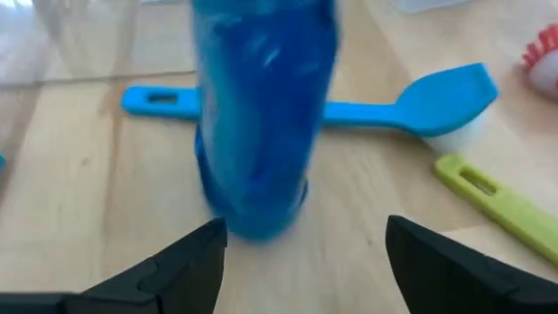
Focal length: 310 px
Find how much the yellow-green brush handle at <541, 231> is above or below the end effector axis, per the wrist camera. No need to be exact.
down by 1 inch
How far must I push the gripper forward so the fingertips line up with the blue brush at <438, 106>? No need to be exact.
3 inches
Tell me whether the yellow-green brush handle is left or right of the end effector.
right
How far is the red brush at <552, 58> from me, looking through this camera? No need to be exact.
8 inches
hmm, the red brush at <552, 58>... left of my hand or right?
right
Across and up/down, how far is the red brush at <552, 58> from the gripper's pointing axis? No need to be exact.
right by 7 inches, up by 2 inches
